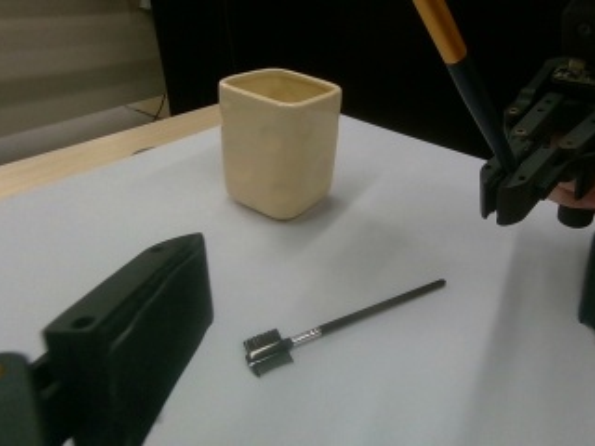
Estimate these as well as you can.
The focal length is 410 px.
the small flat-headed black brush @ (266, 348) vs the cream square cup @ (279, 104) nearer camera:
The small flat-headed black brush
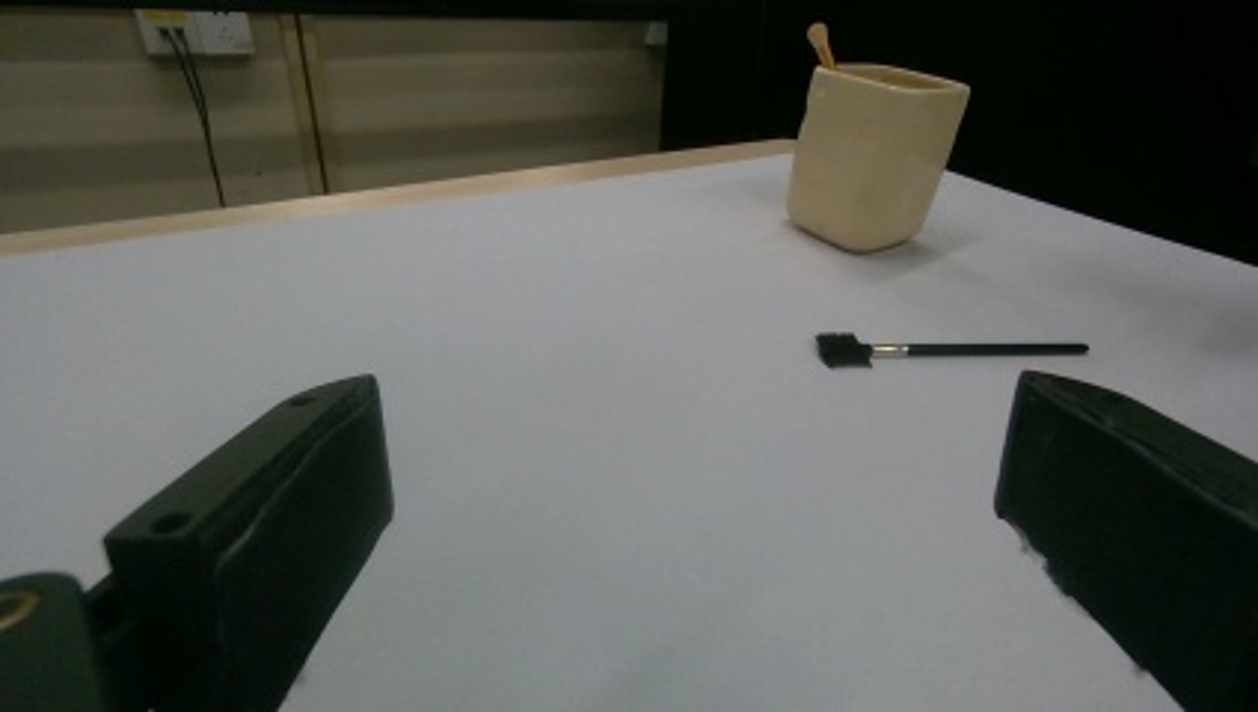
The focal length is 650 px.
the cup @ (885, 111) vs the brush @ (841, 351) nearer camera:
The brush
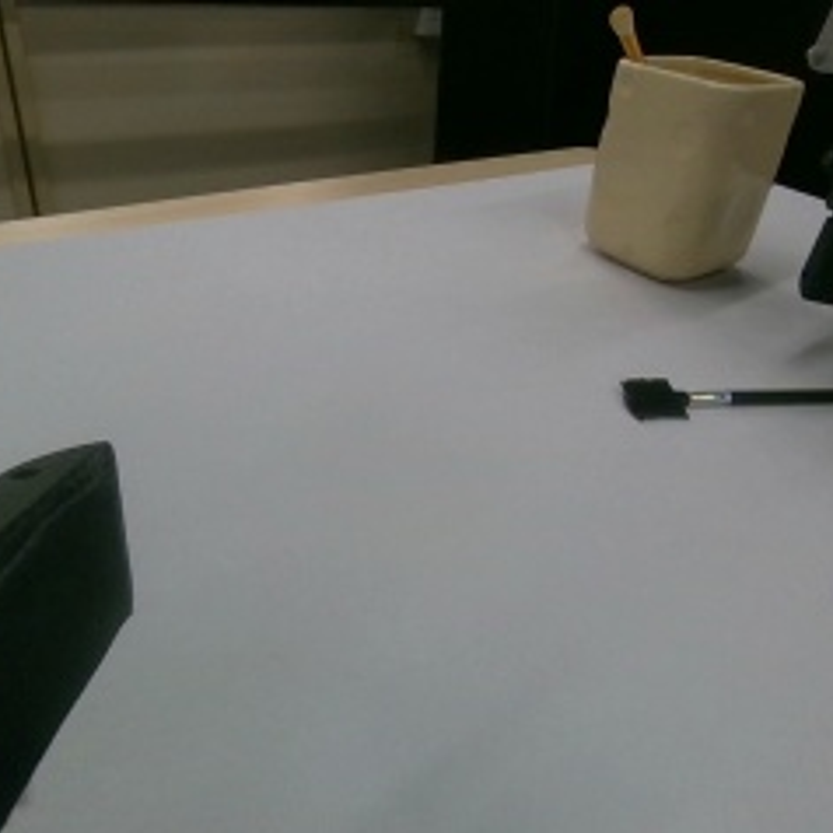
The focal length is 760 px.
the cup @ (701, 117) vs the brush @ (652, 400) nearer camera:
The brush
